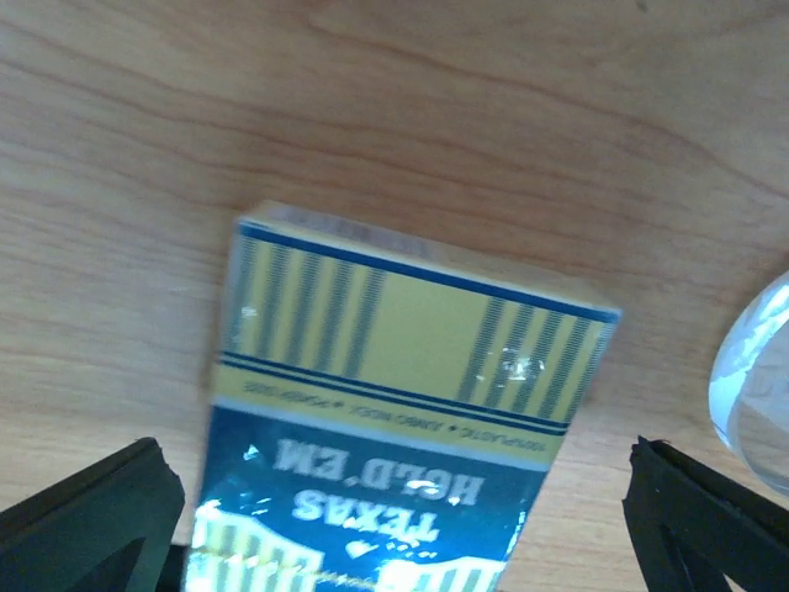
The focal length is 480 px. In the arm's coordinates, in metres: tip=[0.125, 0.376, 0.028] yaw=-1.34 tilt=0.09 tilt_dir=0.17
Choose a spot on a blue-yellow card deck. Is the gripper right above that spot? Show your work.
Blue-yellow card deck: at (401, 376)
Where the gripper would land: (400, 466)
Gap right in the image: about 0.000 m
Gap up in the image: about 0.023 m
Image right, in the arm's axes = (cos(yaw), sin(yaw)) = (cos(-1.34), sin(-1.34)) = (0.229, -0.973)
Image up, in the arm's axes = (-sin(yaw), cos(yaw)) = (0.973, 0.229)
Move = gap right * image right + gap up * image up = 0.000 * (0.229, -0.973) + 0.023 * (0.973, 0.229) = (0.022, 0.005) m
Target = tip + move = (0.125, 0.376) + (0.022, 0.005) = (0.147, 0.381) m
Distance to move = sqrt(0.022^2 + 0.005^2) = 0.023 m
Lined up (within 0.02 m)? 0.023 >= 0.02, so no
